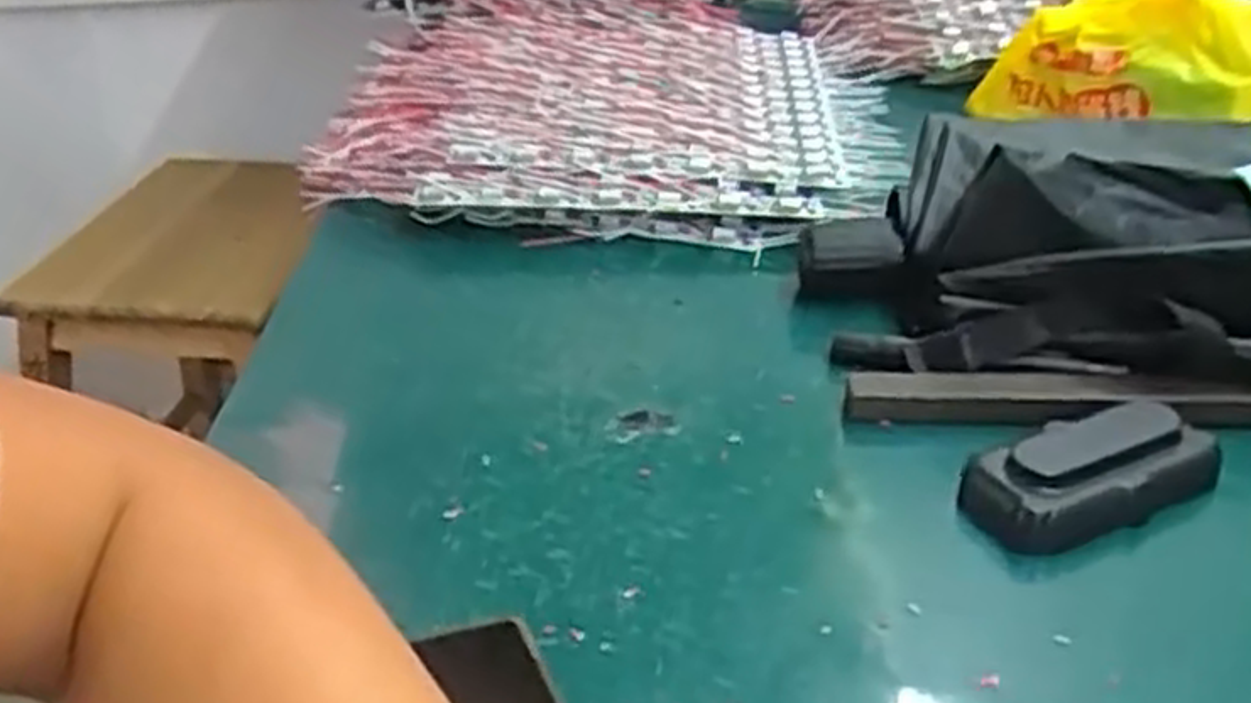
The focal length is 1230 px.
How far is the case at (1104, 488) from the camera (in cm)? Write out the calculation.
Endpoints: (968, 519), (1209, 432)
Physical size ≈ 10.6 cm
Size in the image = sqrt((1209 - 968)^2 + (519 - 432)^2) = 256 px
Distance from the camera = focal length * physical size / size in the image = 1230 * 10.6 / 256 = 50.9 cm
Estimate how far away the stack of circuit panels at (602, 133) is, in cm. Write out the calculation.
Endpoints: (326, 125), (906, 179)
Physical size ≈ 40.8 cm
Size in the image = sqrt((906 - 326)^2 + (179 - 125)^2) = 583 px
Distance from the camera = focal length * physical size / size in the image = 1230 * 40.8 / 583 = 86.1 cm
